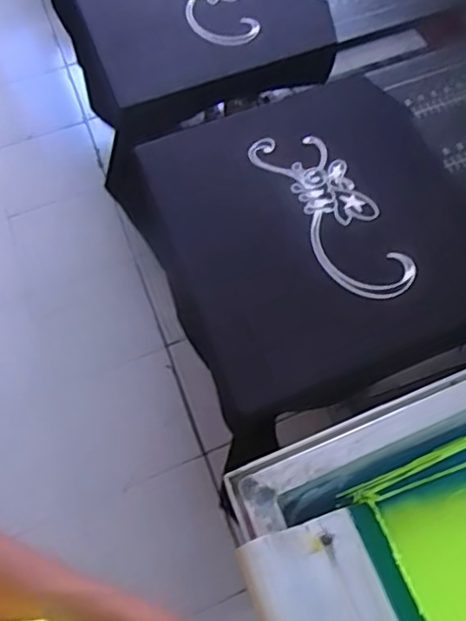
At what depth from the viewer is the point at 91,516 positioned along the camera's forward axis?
1.372 meters

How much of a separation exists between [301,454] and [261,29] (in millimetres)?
631

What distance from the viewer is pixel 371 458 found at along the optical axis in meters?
0.553

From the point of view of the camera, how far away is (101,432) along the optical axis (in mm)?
1477

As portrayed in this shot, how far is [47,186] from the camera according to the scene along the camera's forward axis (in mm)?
1831

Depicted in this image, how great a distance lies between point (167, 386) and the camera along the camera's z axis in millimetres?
1513

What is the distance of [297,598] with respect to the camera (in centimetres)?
47.6

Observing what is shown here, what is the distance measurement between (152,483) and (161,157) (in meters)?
0.836

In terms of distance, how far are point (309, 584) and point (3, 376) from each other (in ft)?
4.151

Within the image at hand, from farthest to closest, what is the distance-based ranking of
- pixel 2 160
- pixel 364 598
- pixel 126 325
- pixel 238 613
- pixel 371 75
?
pixel 2 160 → pixel 126 325 → pixel 238 613 → pixel 371 75 → pixel 364 598

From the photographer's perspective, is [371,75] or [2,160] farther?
[2,160]

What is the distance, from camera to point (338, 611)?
47.6 cm

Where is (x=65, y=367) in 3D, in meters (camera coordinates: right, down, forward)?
(-0.405, 0.137, 1.588)

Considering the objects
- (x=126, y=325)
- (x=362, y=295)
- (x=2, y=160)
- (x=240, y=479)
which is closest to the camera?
(x=240, y=479)

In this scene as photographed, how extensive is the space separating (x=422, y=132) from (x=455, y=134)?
0.137 ft

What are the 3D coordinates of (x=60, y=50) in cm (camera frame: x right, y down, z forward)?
(-57.1, -87.3, 209.9)

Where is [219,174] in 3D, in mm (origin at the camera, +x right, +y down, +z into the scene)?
(-15, -172, 771)

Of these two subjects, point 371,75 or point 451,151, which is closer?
point 451,151

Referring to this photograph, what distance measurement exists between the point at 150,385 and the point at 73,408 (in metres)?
0.183

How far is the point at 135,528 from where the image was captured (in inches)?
53.15

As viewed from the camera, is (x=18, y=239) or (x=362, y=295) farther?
(x=18, y=239)

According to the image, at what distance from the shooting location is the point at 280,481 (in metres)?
0.541

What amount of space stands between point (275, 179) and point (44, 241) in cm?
115.2
